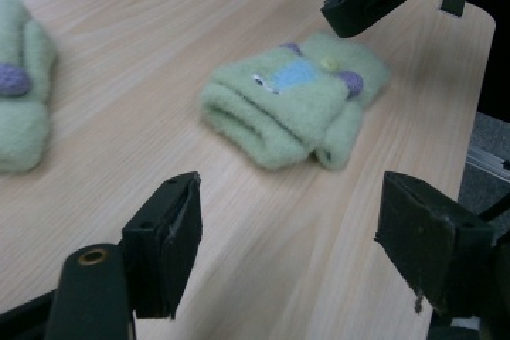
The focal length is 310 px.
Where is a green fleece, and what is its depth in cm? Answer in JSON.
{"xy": [285, 99], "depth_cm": 16.2}
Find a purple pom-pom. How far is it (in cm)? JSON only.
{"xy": [6, 77], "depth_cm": 14.2}
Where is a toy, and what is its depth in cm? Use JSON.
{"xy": [10, 50], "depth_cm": 15.3}
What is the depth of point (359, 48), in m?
0.224
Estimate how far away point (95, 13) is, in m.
0.212
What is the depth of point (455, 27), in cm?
27.3
